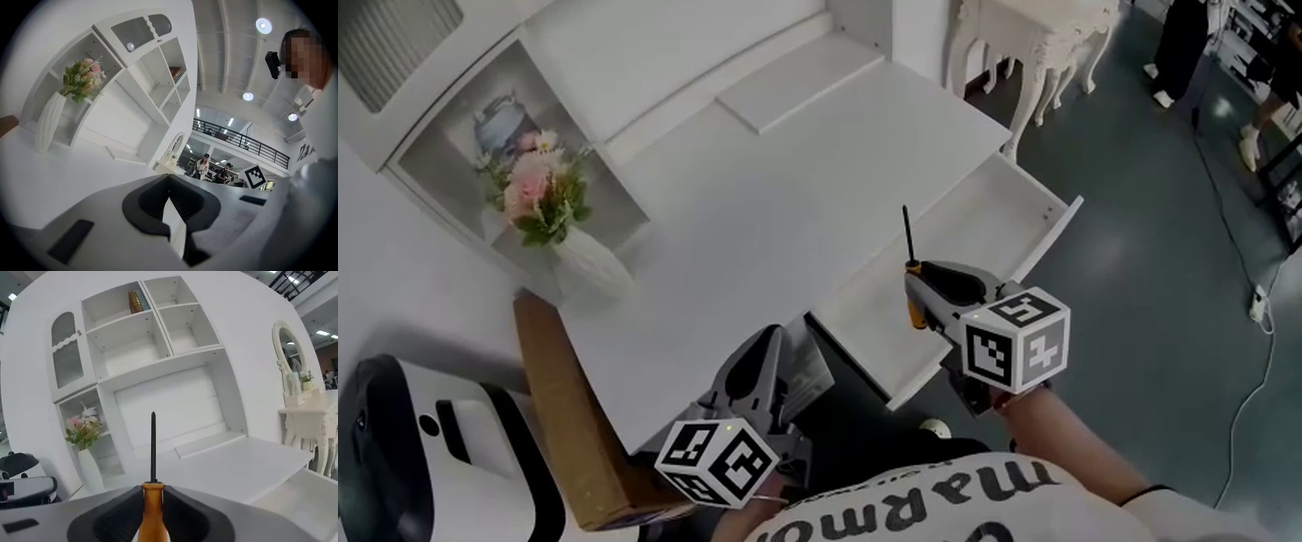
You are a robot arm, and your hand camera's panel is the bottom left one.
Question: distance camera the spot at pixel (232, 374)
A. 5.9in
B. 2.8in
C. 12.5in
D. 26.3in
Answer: D.

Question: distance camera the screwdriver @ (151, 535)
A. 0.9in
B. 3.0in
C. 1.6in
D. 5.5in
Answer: B.

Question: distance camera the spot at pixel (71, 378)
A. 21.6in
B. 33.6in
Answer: A.

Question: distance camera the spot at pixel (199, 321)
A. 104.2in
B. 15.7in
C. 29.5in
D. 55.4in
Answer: C.

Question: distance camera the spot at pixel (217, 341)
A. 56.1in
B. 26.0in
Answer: B.

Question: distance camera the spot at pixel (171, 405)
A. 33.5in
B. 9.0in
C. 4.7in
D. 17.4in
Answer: A.

